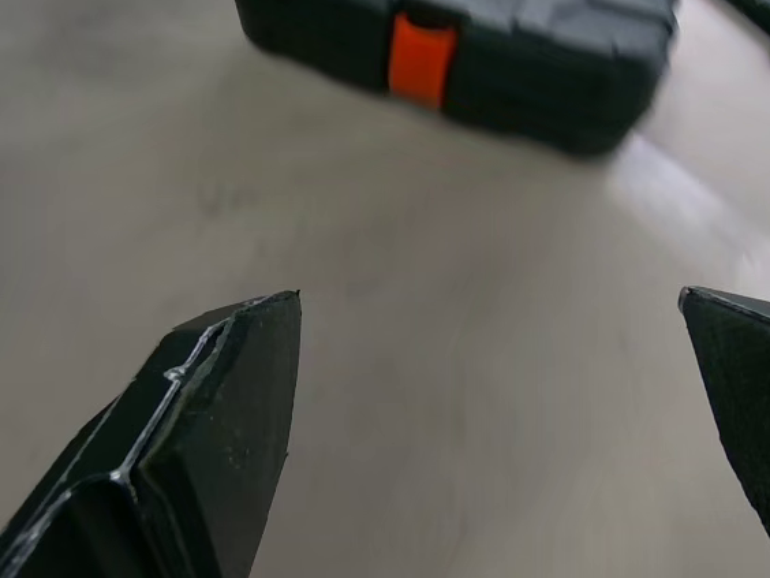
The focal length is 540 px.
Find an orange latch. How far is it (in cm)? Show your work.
Pixel: (423, 51)
Edges: (390, 53), (449, 67)
Span in the image = sqrt((449 - 390)^2 + (67 - 53)^2) = 61 px
True span: about 2.9 cm
Distance = focal length * true span / span in the image = 540 * 2.9 / 61 = 25.7 cm
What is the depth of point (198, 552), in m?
0.06
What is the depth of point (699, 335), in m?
0.10
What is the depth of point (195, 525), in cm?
6.1
